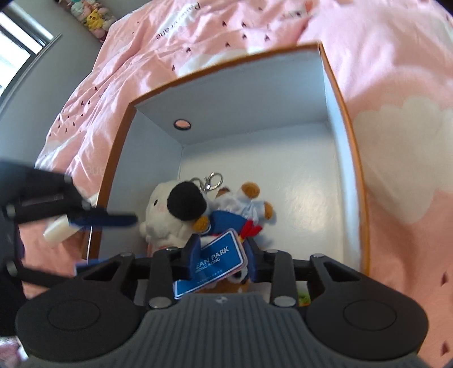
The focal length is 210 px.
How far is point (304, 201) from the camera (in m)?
0.21
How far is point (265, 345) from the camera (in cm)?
3.9
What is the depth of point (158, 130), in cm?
26.8
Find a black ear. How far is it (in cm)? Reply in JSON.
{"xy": [186, 202], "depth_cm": 18.0}
